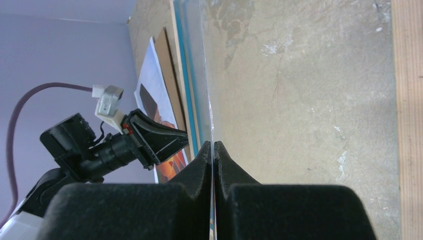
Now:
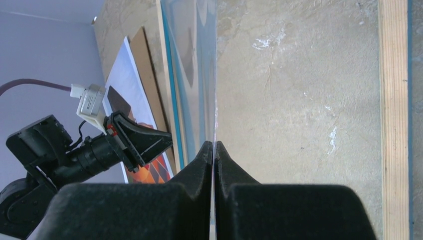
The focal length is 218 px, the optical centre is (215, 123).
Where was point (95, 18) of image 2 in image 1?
[129, 18]
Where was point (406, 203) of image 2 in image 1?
out of view
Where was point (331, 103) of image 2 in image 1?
[341, 124]
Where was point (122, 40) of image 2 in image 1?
[148, 40]
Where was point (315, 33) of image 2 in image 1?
[324, 40]
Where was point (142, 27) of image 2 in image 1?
[164, 27]
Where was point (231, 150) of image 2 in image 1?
[240, 160]
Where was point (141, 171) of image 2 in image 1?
[167, 166]
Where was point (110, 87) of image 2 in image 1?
[141, 84]
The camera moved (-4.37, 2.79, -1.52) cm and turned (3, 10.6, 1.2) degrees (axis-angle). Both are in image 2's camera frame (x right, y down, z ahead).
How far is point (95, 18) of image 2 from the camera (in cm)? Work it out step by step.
Match in image 1: (129, 18)
Lens distortion: small
Corrected for the turn = (129, 18) rotated by (-3, -10.6, -1.2) degrees = (79, 25)
Parallax in x = 79 - 95 = -16 px
Pixels from centre = 79 - 215 = -136 px
Depth = (focal length * move right - pixels from centre * move ahead) / parallax = (218 * (-4.37) - (-136) * (-1.52)) / (-16) = (-952.66 - 206.72) / (-16) = -1159.38 / (-16) = 72.5 cm
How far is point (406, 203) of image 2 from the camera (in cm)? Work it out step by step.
Match in image 1: out of view, so can't triangulate
Depth ≈ 18.0 cm
